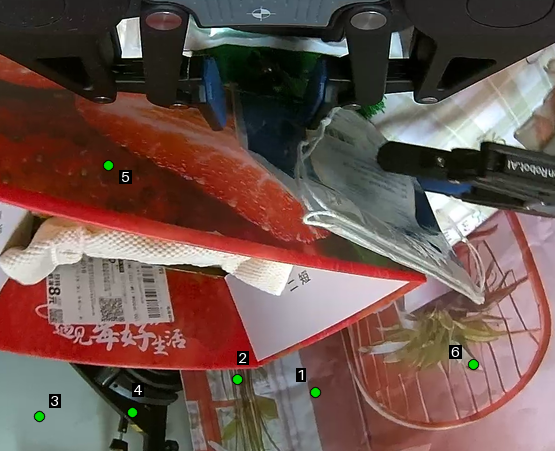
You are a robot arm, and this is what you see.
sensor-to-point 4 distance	86 centimetres.
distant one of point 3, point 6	Point 3.
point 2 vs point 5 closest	Point 5.
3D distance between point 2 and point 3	69 centimetres.
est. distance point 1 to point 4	56 centimetres.
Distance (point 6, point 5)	66 centimetres.
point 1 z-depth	71 centimetres.
